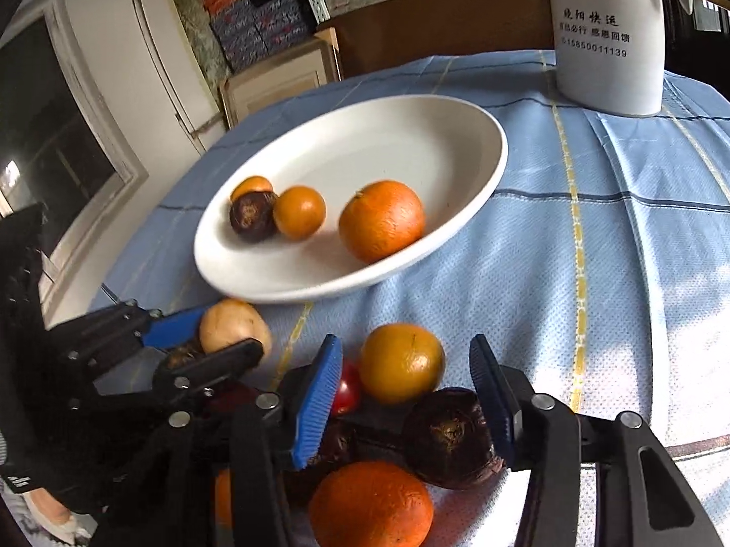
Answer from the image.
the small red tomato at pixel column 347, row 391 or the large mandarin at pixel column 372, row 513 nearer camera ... large mandarin
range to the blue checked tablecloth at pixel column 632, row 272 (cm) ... 14.0
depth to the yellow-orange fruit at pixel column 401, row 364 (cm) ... 11.5
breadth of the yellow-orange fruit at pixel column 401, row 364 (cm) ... 3.7
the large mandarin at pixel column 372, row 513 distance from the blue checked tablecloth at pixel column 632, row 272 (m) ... 0.168
